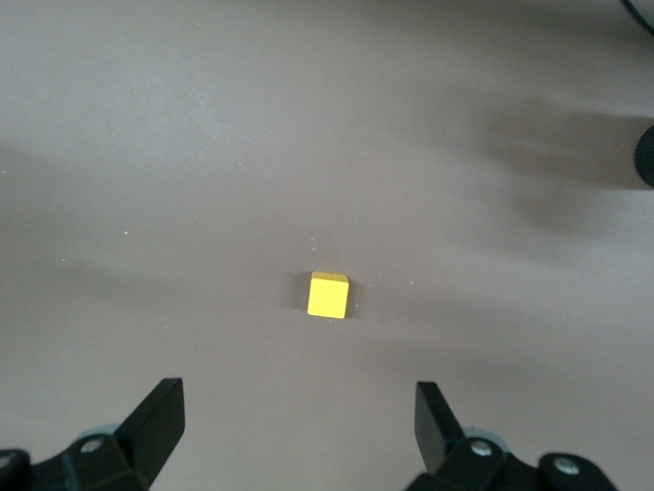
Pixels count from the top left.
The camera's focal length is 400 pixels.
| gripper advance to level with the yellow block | 35.9 cm |
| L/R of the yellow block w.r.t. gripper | Right |
